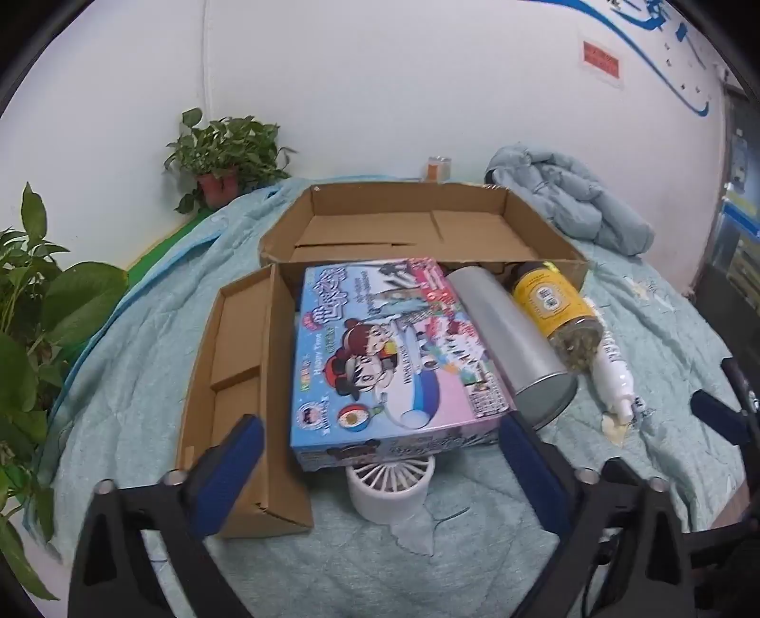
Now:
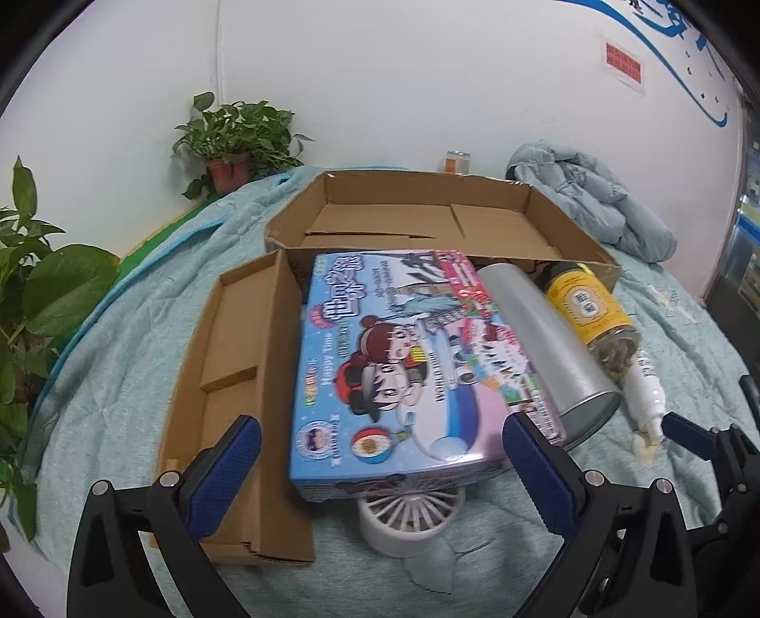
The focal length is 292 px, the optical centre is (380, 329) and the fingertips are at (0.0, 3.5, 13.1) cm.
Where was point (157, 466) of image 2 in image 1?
[176, 456]
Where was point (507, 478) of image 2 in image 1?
[477, 454]
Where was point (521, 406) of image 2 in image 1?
[476, 386]
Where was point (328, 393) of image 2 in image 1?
[319, 380]
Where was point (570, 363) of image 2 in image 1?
[528, 351]
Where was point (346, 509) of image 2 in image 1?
[338, 483]
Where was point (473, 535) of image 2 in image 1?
[450, 503]
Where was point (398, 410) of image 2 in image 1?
[374, 391]
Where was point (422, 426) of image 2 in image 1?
[393, 402]
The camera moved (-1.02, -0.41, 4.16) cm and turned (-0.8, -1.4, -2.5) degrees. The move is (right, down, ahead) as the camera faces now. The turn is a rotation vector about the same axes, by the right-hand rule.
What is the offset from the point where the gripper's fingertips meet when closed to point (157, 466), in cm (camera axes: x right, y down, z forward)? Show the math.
Match in image 1: (176, 456)
Lens distortion: too large to triangulate
Depth ~ 12.9 cm
Right of the camera ~ -14.1 cm
Down from the camera ~ 8.7 cm
Offset = (right, down, depth) - fingertips = (-14.1, 8.7, 12.9) - (0.0, 3.5, 13.1) = (-14.1, 5.2, -0.2) cm
Between the fingers? no
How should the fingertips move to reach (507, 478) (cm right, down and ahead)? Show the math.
Match in image 1: (477, 454)
Lens distortion: too large to triangulate
Depth ~ 19.0 cm
Right of the camera ~ 9.9 cm
Down from the camera ~ 11.6 cm
Offset = (right, down, depth) - fingertips = (9.9, 11.6, 19.0) - (0.0, 3.5, 13.1) = (9.9, 8.1, 5.9) cm
Between the fingers? no
